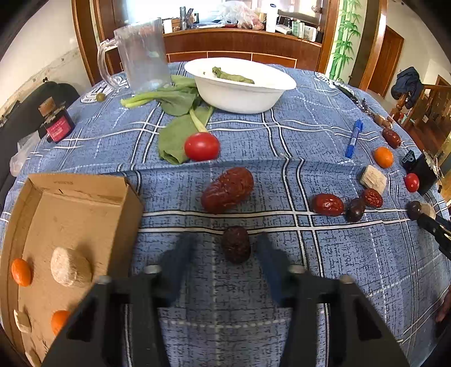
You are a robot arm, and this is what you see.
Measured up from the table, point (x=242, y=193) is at 0.6 in.
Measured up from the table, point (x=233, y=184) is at 0.8 in.
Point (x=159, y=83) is 0.8 in above the table.
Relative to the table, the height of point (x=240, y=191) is 0.7 in.
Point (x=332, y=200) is 0.6 in above the table.
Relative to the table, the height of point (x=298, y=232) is 0.0 in.
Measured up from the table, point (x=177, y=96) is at 0.7 in.
